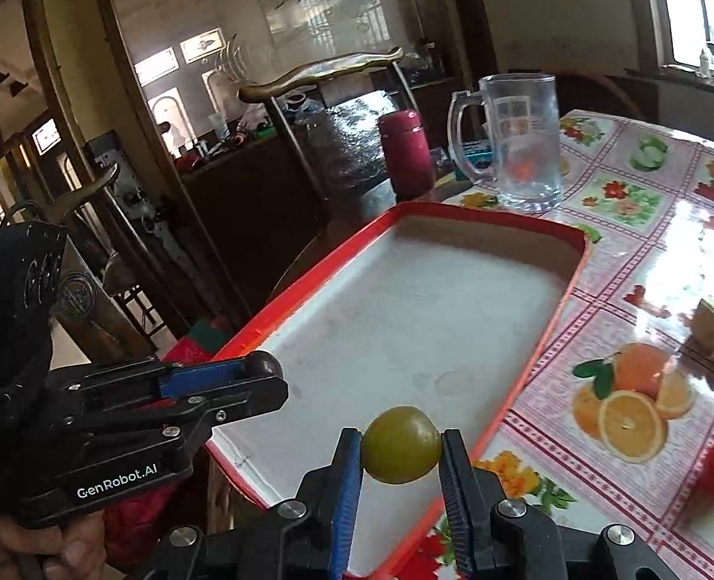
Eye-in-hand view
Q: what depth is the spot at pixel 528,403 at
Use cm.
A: 19.1 centimetres
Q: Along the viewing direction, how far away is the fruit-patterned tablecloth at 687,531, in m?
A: 0.092 metres
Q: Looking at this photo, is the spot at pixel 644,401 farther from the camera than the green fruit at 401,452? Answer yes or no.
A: yes
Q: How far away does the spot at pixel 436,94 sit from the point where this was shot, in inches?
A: 54.7 inches
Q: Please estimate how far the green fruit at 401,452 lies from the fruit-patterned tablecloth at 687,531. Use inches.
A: 6.3 inches
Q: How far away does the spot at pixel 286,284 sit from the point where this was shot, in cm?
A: 46.2 centimetres
